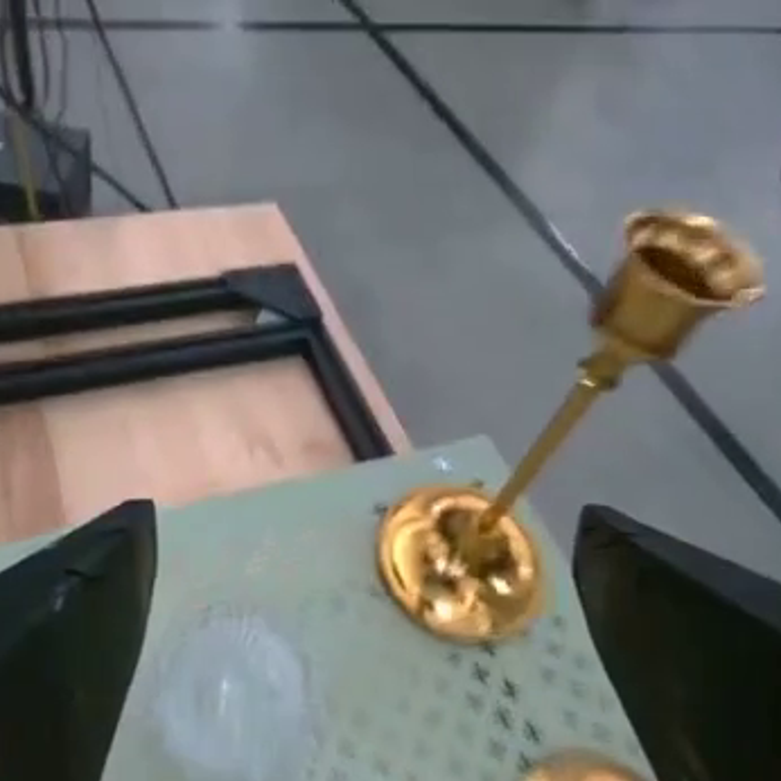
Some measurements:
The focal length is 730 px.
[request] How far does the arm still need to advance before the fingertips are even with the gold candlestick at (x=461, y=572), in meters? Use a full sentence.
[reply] Along where the gripper points, the separation between its tips and the gold candlestick at (x=461, y=572) is 0.141 meters.
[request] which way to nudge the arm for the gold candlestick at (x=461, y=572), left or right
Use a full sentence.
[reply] Aligning the TCP with the gold candlestick at (x=461, y=572) requires a shift to the right.
